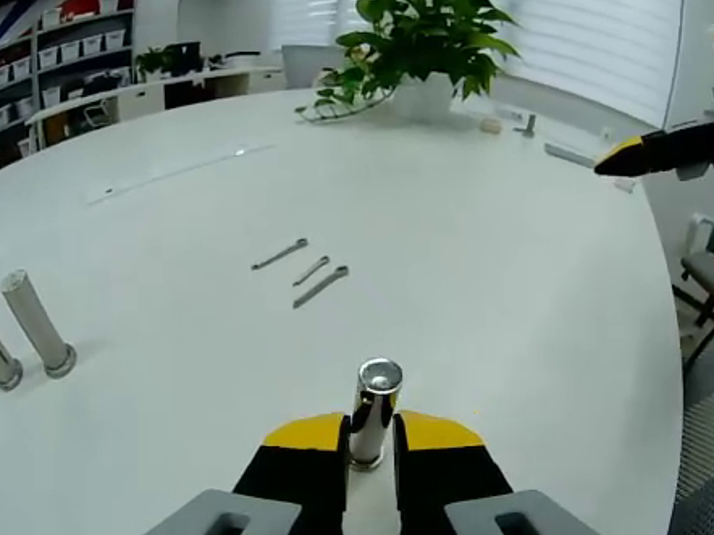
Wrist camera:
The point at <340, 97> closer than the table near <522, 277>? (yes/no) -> no
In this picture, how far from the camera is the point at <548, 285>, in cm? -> 24.9
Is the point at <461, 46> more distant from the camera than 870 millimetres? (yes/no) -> no
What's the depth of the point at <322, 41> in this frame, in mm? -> 2809
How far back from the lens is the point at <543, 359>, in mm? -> 184
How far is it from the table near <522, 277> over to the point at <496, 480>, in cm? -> 22.1
